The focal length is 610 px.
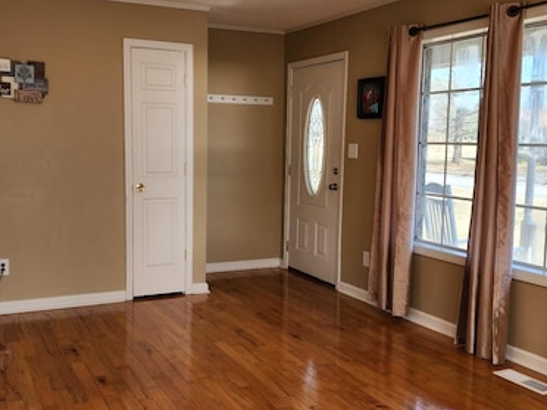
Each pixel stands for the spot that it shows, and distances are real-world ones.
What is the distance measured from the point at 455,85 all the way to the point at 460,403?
2.18m

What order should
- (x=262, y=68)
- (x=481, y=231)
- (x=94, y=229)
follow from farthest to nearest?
(x=262, y=68) → (x=94, y=229) → (x=481, y=231)

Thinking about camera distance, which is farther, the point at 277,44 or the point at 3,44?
the point at 277,44

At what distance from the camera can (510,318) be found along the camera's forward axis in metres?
3.80

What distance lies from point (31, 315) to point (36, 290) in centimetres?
20

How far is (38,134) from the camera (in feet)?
14.9

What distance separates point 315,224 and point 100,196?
2.08 m

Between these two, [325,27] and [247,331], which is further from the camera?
[325,27]

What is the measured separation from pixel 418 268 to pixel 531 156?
1.25 m

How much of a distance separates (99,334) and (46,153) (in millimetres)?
1446

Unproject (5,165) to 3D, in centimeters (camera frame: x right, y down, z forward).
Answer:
(-199, -29, 444)

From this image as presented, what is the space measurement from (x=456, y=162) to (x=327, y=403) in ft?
6.54

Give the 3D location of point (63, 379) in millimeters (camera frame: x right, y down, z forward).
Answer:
(-1168, 974, 3362)

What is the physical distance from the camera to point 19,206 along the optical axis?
4.53m

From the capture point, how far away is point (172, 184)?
510 cm

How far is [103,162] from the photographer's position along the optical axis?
479 cm

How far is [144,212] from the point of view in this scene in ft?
16.4

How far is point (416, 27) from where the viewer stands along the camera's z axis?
440cm

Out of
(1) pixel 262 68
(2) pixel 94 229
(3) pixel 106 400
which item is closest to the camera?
(3) pixel 106 400

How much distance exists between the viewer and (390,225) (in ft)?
15.2

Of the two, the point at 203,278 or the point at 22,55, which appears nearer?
the point at 22,55

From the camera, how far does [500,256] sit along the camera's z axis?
12.2 ft

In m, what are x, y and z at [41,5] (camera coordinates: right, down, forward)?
(-1.72, -1.48, 4.45)
